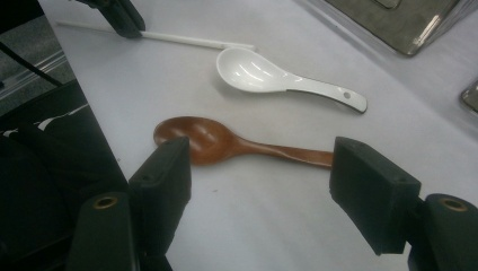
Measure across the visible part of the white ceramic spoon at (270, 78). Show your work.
True size ≈ 13.4 cm
Edge pixels: (216, 60), (365, 110)
Size in pixels = √((365 − 216)² + (110 − 60)²) = 157 px
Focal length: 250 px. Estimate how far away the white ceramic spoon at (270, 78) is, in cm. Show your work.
Distance from the camera = focal length × true size / size in pixels = 250 × 13.4 / 157 = 21.3 cm
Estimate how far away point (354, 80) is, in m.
0.22
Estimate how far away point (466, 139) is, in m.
0.19
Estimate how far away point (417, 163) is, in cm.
18.8
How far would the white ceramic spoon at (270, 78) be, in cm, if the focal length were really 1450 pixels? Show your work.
Distance from the camera = focal length × true size / size in pixels = 1450 × 13.4 / 157 = 123.8 cm
